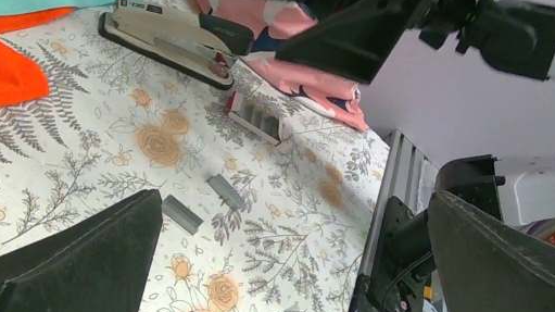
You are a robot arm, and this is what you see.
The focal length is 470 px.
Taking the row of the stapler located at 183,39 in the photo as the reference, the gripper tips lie below it.
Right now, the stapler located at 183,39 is 38.8 centimetres from the gripper tips.
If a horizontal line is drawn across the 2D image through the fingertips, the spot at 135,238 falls below it.
